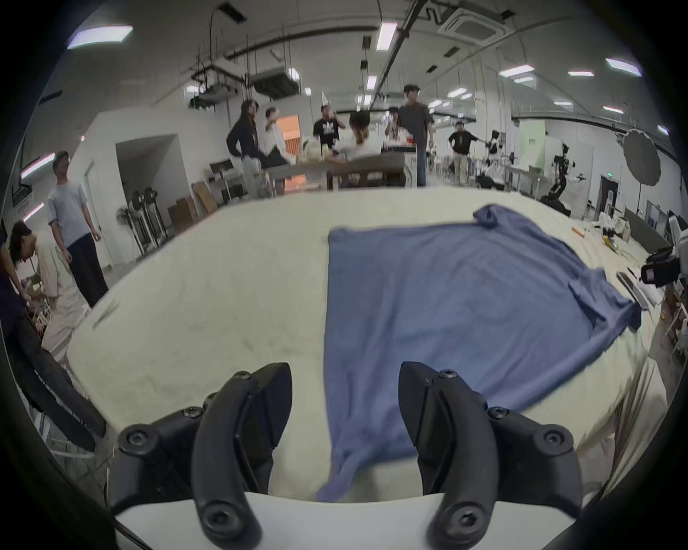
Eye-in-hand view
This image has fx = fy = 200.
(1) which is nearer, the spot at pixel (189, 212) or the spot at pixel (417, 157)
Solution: The spot at pixel (417, 157) sits closer.
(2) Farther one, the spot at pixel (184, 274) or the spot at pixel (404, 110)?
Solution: The spot at pixel (404, 110) is further.
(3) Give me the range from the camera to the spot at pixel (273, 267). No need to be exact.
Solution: 392 mm from the camera.
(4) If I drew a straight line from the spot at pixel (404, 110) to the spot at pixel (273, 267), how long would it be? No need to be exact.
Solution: Roughly 3031 mm.
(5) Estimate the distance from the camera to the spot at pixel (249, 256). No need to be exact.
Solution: Roughly 446 mm from the viewpoint.
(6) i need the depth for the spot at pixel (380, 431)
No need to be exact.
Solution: 146 mm, roughly.
